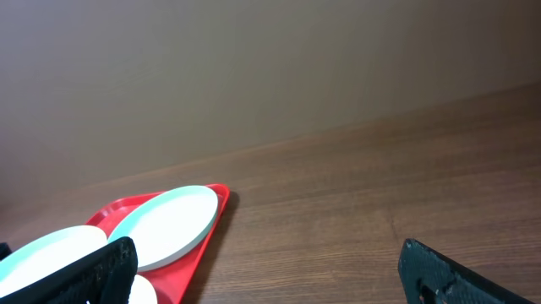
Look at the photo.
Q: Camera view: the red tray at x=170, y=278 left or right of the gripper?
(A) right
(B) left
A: B
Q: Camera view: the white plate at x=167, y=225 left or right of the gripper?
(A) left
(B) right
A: A
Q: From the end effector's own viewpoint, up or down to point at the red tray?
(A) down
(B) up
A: A
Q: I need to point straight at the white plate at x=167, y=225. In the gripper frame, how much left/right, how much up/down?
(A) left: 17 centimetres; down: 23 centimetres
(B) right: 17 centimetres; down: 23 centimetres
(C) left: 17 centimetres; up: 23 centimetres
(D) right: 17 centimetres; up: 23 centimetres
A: A
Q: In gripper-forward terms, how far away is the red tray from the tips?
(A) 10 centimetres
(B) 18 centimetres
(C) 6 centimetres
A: B
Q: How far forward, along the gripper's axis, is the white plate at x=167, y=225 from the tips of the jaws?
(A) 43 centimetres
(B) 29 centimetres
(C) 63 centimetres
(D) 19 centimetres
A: B
